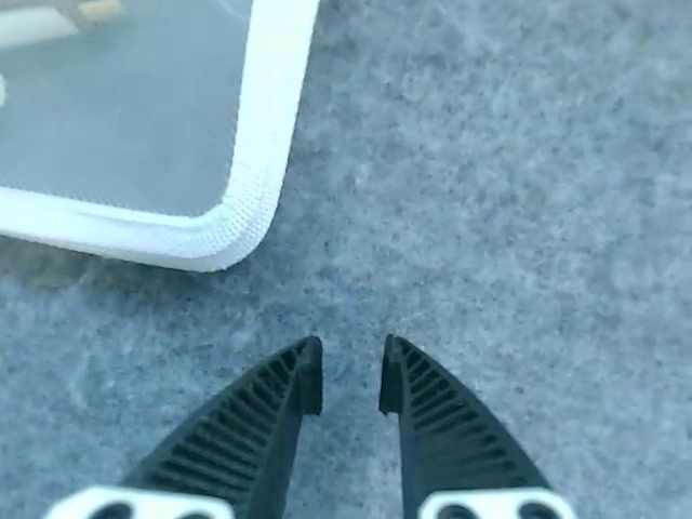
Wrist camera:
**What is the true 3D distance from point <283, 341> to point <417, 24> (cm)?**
10.4 centimetres

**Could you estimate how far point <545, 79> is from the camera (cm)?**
14.3 centimetres

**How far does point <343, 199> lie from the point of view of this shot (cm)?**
14.5 centimetres

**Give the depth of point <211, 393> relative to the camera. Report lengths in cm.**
14.0 centimetres

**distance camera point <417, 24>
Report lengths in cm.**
14.9 centimetres

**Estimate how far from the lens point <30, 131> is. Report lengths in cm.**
15.7 centimetres

